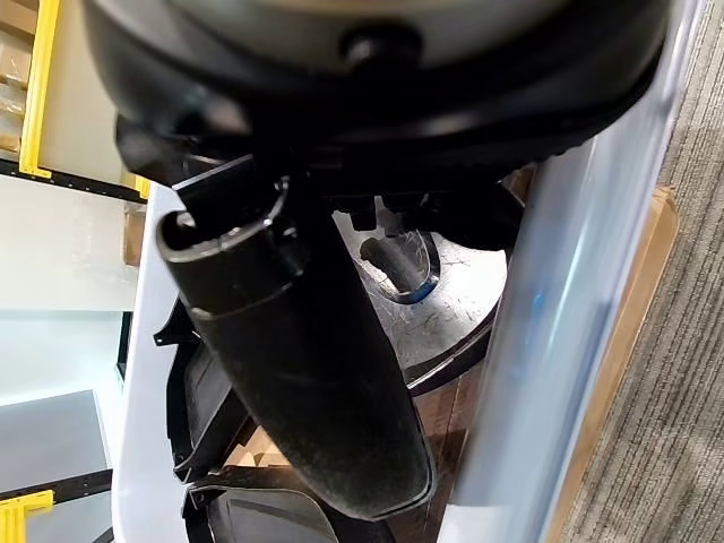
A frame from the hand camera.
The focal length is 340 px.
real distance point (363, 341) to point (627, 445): 608 mm
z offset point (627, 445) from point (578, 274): 376 mm
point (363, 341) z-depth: 78 mm
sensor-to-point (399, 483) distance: 96 mm
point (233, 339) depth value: 67 mm
